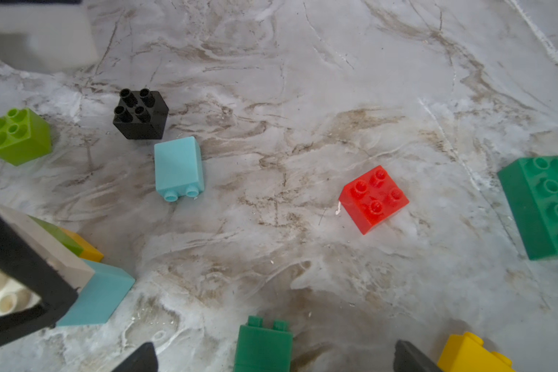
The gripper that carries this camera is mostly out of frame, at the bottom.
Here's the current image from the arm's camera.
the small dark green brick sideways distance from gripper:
left by 0.9 cm
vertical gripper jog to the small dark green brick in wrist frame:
down by 4.4 cm
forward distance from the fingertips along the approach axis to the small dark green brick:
2.4 cm
